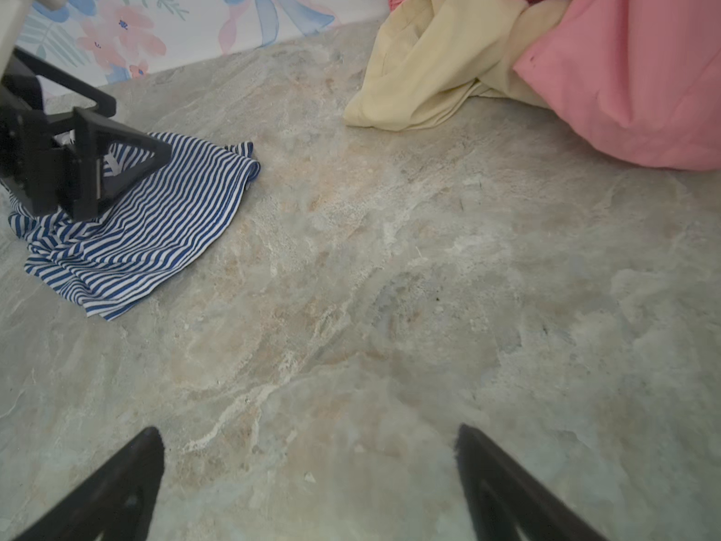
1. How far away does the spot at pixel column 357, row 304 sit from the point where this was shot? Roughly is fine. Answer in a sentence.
Seen from the camera, the spot at pixel column 357, row 304 lies at a depth of 283 millimeters.
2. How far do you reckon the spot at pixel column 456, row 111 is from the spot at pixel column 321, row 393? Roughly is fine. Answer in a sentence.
As the crow flies, the spot at pixel column 456, row 111 to the spot at pixel column 321, row 393 is 310 millimeters.
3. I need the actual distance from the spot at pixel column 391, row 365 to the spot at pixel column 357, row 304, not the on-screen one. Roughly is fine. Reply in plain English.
Straight-line distance, the spot at pixel column 391, row 365 to the spot at pixel column 357, row 304: 56 millimeters.
